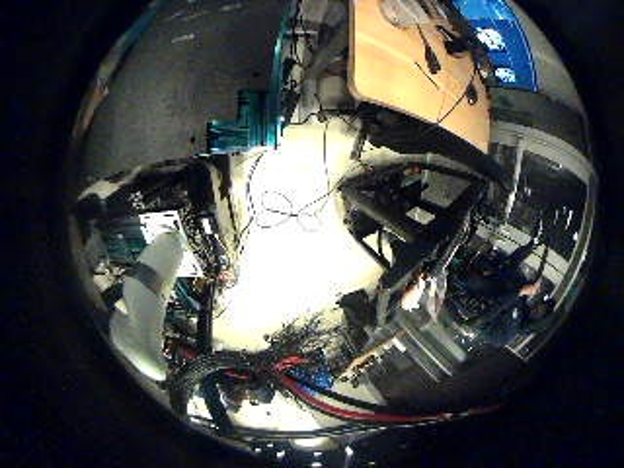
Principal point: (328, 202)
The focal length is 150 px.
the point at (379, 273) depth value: 193.3 cm
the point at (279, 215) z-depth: 105.2 cm
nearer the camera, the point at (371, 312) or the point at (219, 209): the point at (219, 209)
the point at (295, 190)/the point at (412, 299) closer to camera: the point at (412, 299)
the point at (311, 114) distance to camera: 89.2 cm
